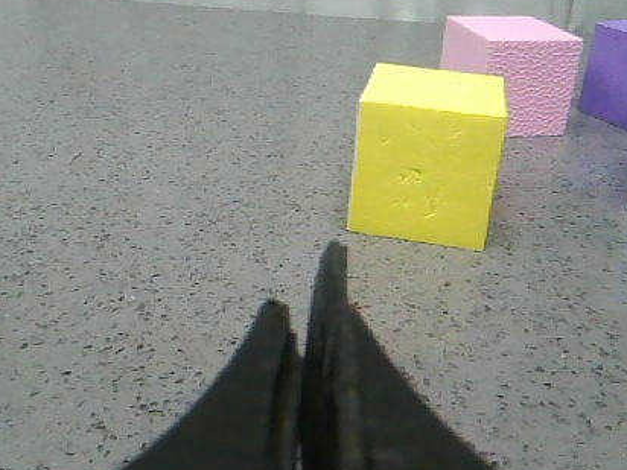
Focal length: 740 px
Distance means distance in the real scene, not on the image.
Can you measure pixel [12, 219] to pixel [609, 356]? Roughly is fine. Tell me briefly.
247 mm
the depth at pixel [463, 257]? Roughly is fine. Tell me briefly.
Its depth is about 319 mm.
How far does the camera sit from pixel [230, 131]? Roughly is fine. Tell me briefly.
Roughly 438 mm.
